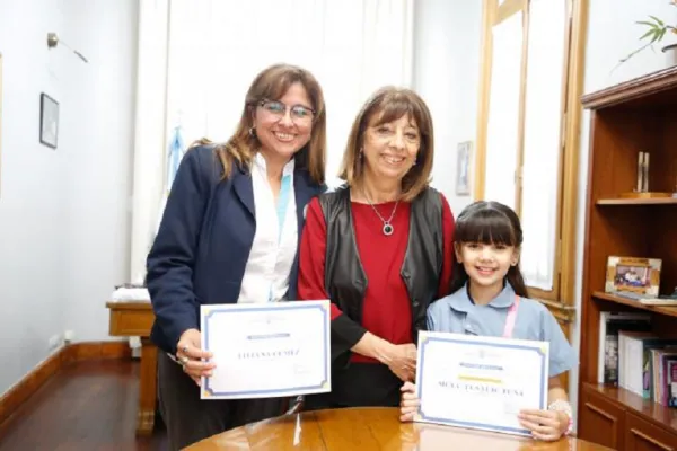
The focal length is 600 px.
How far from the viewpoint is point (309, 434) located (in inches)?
50.5

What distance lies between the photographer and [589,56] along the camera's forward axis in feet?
10.3

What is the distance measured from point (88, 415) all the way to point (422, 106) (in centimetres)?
306

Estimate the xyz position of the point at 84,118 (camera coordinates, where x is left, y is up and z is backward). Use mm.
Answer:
(2142, 898, -5066)

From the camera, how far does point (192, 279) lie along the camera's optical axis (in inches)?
61.0

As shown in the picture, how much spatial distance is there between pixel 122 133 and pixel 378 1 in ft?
8.33

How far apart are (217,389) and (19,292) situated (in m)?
2.97

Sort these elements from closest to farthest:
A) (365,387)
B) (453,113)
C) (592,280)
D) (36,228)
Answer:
(365,387), (592,280), (36,228), (453,113)

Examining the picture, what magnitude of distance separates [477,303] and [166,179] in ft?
13.1

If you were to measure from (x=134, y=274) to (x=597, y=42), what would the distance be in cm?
385

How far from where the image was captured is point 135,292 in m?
3.51

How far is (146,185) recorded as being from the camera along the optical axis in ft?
16.5

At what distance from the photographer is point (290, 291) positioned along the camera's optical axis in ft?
5.19

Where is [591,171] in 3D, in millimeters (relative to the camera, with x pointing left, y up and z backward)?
(-1006, 213, -2391)

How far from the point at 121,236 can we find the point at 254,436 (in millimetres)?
4279

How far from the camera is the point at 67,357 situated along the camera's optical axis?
16.0 feet

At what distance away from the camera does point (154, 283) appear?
1.51 meters

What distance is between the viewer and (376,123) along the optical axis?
5.06ft

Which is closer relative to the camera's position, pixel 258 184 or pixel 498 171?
pixel 258 184

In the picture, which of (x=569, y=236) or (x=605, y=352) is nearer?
(x=605, y=352)

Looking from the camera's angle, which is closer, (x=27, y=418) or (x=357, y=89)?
(x=27, y=418)

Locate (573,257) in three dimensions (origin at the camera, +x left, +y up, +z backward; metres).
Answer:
(-1.26, -0.17, -3.21)

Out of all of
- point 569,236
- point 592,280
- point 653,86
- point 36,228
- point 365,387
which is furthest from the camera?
point 36,228
